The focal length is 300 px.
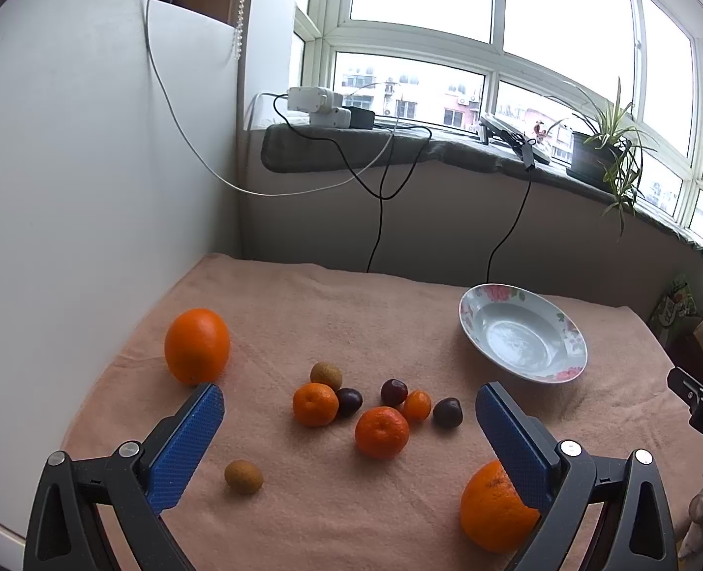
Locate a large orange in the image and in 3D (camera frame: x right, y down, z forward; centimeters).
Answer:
(197, 346), at (-13.3, 5.2, 23.3)

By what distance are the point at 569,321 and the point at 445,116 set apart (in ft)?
3.646

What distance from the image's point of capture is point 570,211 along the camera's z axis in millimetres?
487

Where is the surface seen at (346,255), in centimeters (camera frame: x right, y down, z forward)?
(-0.9, -5.8, 57.6)

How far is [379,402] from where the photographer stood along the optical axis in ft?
0.845

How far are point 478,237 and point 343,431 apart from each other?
1.467 ft

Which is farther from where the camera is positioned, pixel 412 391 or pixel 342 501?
pixel 412 391

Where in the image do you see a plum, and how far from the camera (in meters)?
(448, 411), 0.233 meters

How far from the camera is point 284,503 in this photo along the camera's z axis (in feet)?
0.554

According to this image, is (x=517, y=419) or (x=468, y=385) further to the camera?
(x=468, y=385)

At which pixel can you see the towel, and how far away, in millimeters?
[356,521], 161 millimeters

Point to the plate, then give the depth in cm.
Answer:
(523, 339), 33.4 cm

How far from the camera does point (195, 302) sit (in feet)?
1.139

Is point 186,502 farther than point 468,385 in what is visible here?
No

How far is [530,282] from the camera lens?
57.4 cm

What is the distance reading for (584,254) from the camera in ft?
1.739

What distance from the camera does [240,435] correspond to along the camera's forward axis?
211 millimetres

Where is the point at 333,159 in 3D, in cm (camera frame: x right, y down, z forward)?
(-3.1, -21.8, 49.0)

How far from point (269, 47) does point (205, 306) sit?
550 mm

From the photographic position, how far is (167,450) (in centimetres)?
6.3

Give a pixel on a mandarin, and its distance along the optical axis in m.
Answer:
(382, 433), 0.200 m

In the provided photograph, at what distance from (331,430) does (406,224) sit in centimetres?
39.9
